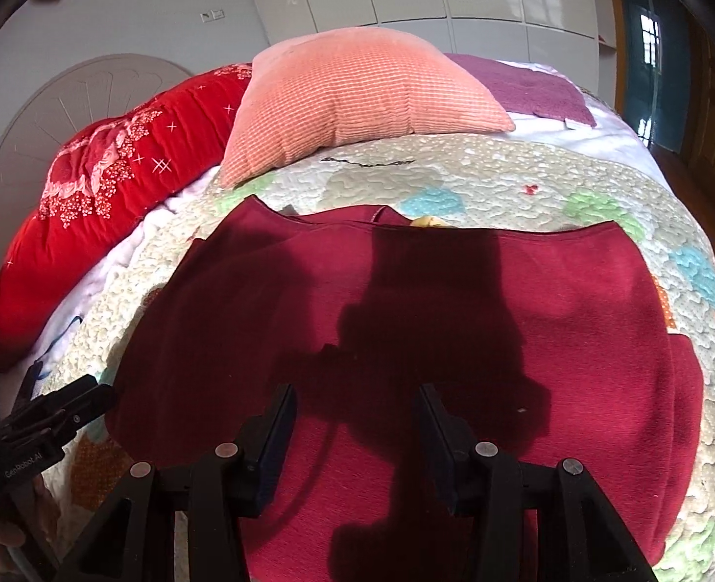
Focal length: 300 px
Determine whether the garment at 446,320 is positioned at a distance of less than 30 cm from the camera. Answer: Yes.
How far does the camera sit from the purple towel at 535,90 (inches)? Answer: 16.6 in.
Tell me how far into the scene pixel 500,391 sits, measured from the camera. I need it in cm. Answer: 12.7 cm.
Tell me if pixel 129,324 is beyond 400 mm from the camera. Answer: No.
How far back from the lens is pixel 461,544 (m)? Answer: 0.084 m.
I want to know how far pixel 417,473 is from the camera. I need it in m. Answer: 0.111 m.
